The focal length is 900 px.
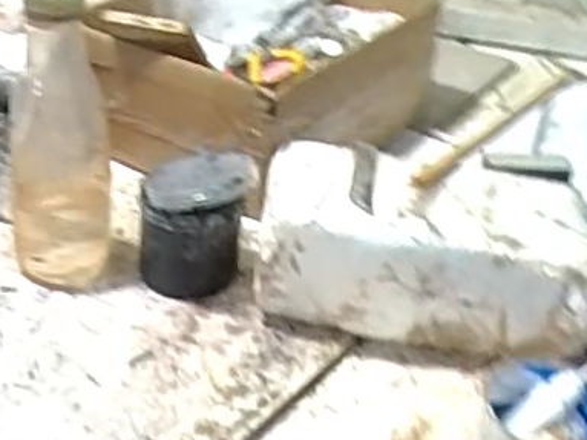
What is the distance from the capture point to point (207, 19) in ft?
3.068

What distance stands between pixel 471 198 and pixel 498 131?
0.695ft

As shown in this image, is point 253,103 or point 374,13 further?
point 374,13

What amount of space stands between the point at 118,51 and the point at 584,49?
657 mm

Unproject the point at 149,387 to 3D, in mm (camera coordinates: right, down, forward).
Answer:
(-98, 113, 612)

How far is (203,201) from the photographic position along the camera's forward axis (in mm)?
636

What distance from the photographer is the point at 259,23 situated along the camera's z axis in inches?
36.25

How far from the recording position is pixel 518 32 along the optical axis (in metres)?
1.236

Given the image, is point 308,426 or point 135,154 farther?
point 135,154

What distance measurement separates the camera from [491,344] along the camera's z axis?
661mm

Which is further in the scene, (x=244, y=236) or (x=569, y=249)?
(x=244, y=236)

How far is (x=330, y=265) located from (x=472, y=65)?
2.143 feet

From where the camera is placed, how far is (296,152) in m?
0.689

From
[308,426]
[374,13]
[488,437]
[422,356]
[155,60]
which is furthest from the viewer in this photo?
[374,13]

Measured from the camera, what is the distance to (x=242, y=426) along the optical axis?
588 mm

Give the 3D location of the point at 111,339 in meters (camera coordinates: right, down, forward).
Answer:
(-0.132, 0.086, 0.649)

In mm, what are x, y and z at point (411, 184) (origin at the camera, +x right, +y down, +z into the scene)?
(84, -25, 639)

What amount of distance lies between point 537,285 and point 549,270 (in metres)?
0.019

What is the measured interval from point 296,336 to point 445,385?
0.367 feet

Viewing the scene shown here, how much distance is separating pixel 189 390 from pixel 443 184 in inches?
9.35

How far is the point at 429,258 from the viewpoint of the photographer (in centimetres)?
61.5

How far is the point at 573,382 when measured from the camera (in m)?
0.579

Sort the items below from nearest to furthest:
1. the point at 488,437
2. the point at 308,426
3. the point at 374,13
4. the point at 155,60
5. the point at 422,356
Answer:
the point at 488,437
the point at 308,426
the point at 422,356
the point at 155,60
the point at 374,13
